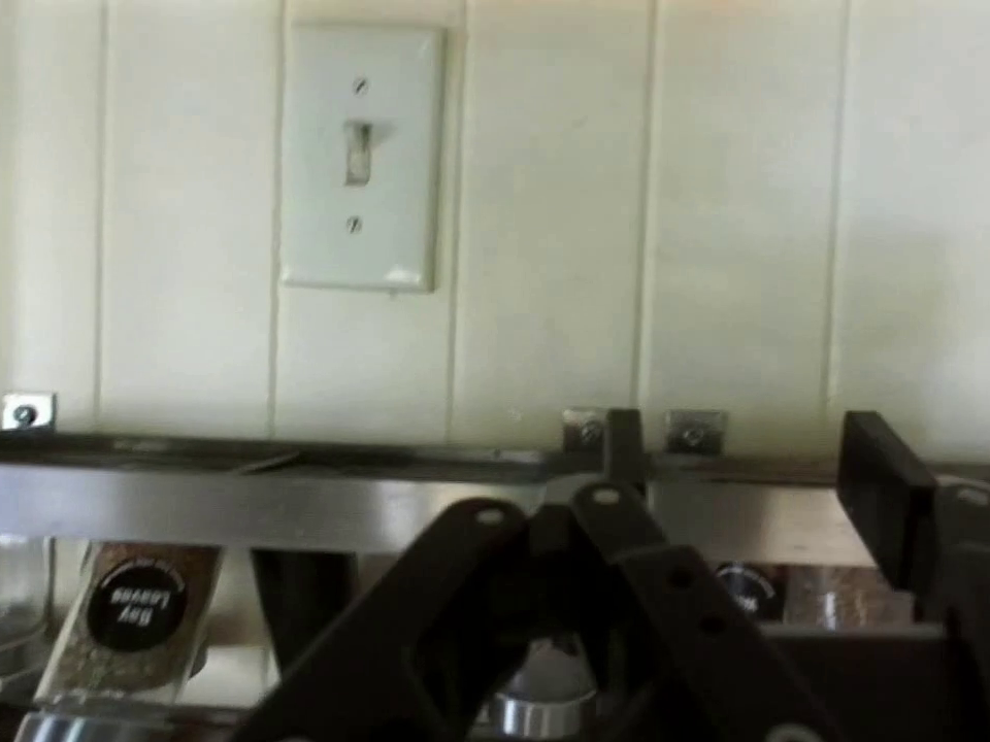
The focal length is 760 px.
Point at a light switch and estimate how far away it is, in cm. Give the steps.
Location: (360, 147)
Opposite edges: (282, 153), (439, 160)
Span in pixels = √((439 − 282)² + (160 − 153)²) = 157 px
True span ≈ 7.2 cm
Distance = focal length × true span ÷ span in pixels = 760 × 7.2 ÷ 157 = 34.9 cm
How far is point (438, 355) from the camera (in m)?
0.34
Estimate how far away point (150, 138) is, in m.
0.35
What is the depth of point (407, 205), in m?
0.34
